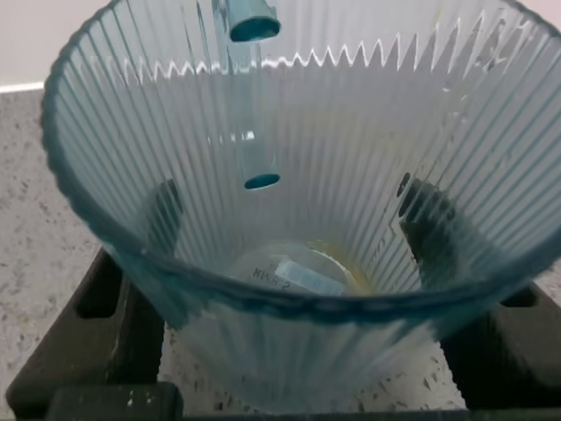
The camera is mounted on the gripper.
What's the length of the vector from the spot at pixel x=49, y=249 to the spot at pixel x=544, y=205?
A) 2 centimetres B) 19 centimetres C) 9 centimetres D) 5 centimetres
B
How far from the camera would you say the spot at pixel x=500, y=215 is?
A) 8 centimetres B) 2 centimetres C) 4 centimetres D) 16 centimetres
A
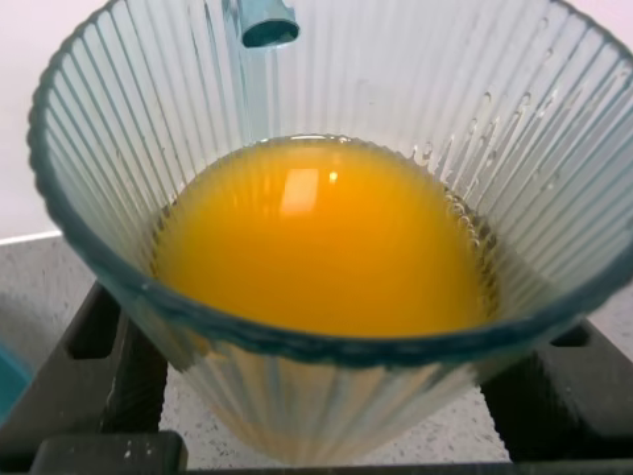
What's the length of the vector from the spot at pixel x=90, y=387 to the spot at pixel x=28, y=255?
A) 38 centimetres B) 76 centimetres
A
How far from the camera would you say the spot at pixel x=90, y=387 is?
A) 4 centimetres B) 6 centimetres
B
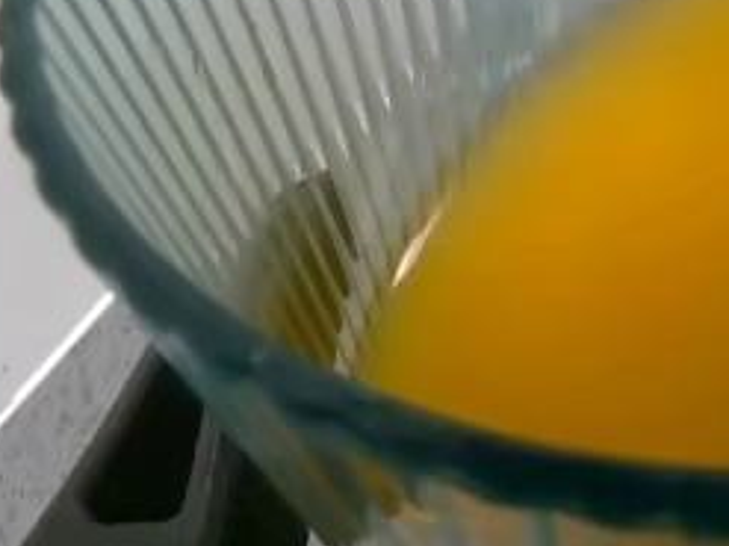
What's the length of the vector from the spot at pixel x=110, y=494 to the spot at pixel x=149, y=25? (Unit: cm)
4 centimetres
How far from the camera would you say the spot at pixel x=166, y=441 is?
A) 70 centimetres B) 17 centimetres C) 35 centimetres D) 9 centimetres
D
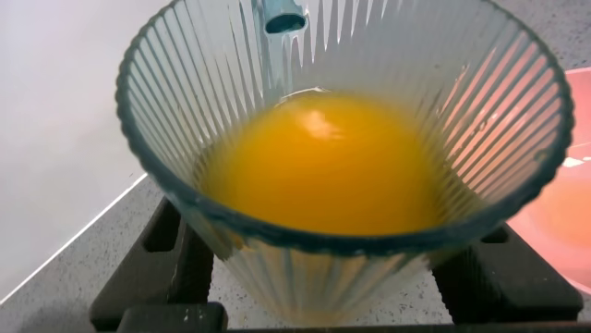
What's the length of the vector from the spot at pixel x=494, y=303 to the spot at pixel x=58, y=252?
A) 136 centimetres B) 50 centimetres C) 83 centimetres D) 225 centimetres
B
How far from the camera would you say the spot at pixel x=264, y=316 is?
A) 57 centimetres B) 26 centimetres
B
